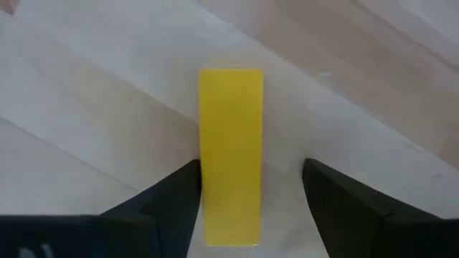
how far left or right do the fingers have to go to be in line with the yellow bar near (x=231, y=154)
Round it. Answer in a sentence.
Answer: The off-center distance of the yellow bar near (x=231, y=154) from the gripper centerline is 1 cm to the left.
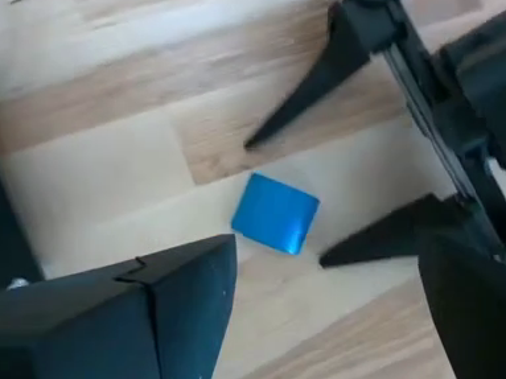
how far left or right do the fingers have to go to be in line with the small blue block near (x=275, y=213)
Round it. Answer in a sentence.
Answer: The off-center distance of the small blue block near (x=275, y=213) from the gripper centerline is 2 cm to the left.
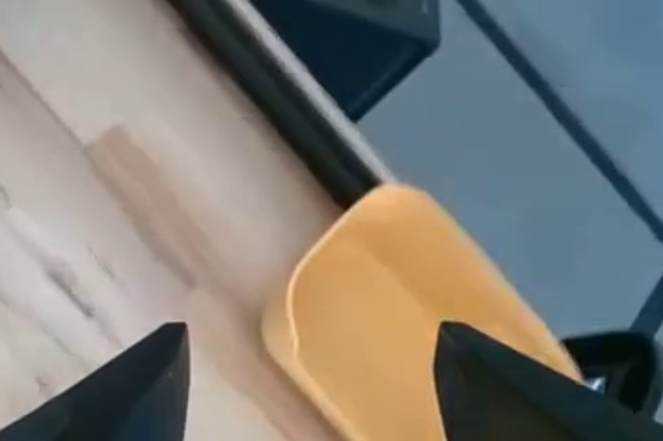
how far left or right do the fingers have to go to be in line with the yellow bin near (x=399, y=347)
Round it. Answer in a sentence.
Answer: The off-center distance of the yellow bin near (x=399, y=347) from the gripper centerline is 7 cm to the right.
